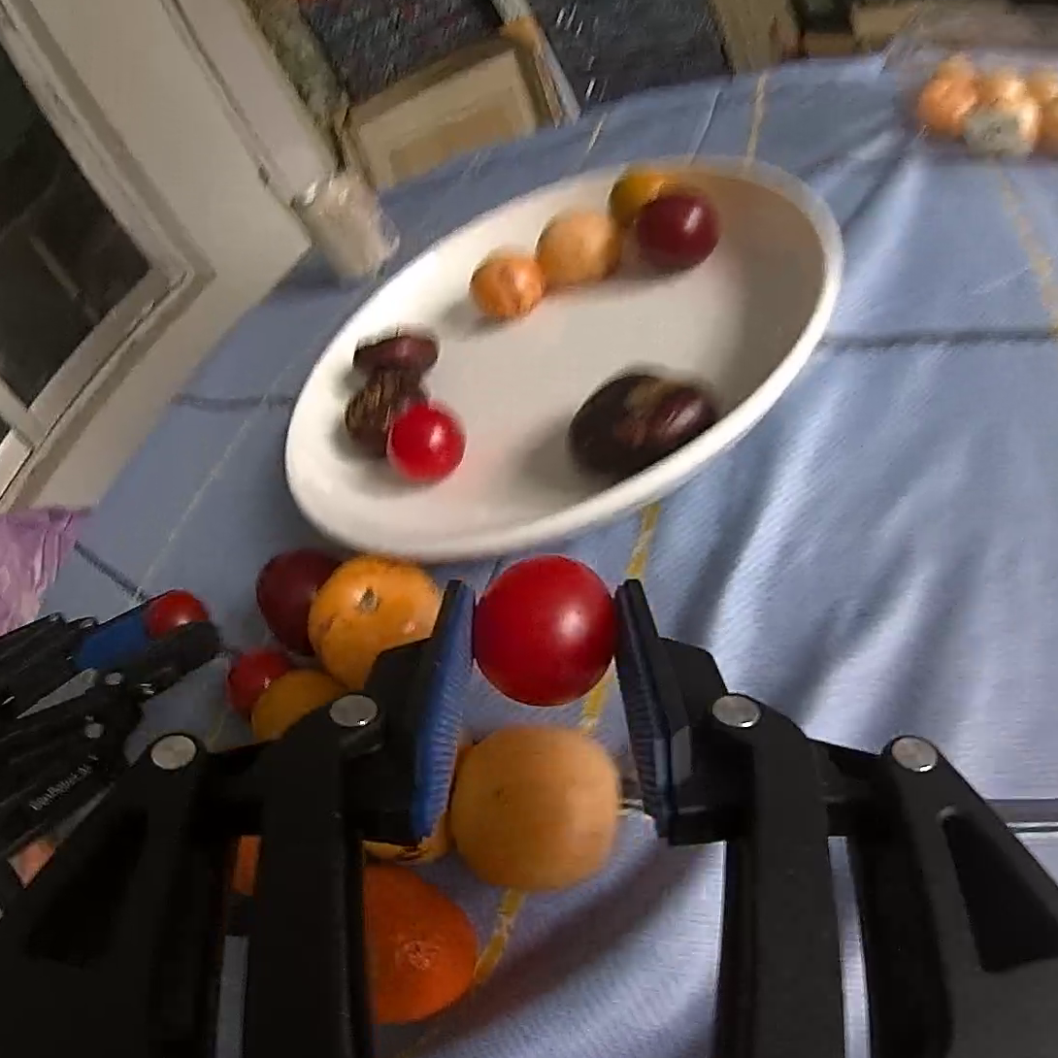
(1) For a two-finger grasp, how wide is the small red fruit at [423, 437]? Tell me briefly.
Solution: Measured across, the small red fruit at [423, 437] comes to 0.03m.
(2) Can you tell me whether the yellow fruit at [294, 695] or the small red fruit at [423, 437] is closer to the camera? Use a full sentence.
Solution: Of the yellow fruit at [294, 695] and the small red fruit at [423, 437], the one in front from the camera's view is the yellow fruit.
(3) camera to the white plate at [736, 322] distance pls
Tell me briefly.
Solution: The camera depth at the white plate at [736, 322] is 0.23m.
